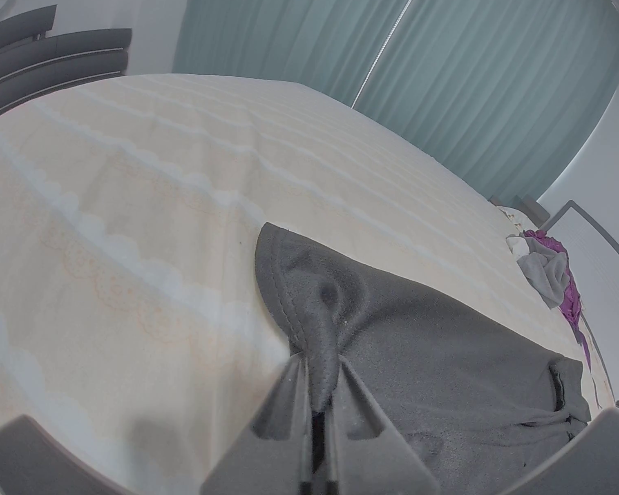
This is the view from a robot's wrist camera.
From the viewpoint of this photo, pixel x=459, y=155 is 126.0 centimeters away.
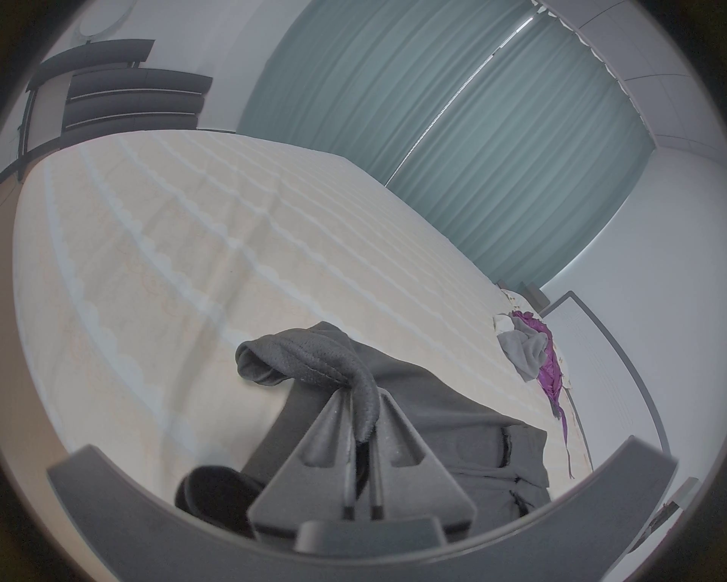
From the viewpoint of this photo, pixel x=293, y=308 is 18.7 centimeters away.
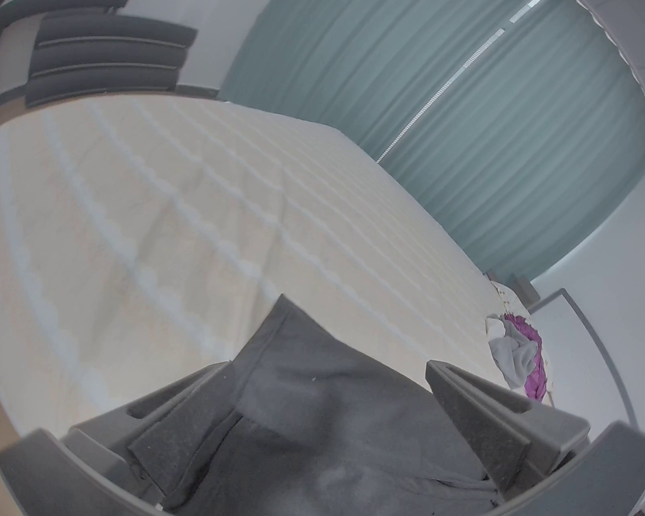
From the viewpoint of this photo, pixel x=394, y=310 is 29.6 centimeters away.
